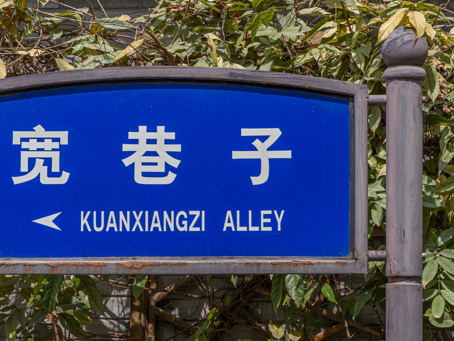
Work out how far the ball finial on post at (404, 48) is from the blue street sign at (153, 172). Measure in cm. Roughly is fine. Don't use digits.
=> Fifty-eight centimetres
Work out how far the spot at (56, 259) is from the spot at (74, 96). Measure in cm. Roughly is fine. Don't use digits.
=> Thirty-five centimetres
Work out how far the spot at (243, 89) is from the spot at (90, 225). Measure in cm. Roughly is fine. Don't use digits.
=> Forty-three centimetres
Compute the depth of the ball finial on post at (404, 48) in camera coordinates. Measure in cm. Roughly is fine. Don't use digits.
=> One hundred forty-one centimetres
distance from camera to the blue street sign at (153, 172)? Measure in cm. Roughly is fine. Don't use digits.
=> One hundred forty-three centimetres
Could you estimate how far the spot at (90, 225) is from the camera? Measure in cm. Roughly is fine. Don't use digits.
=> One hundred forty-two centimetres
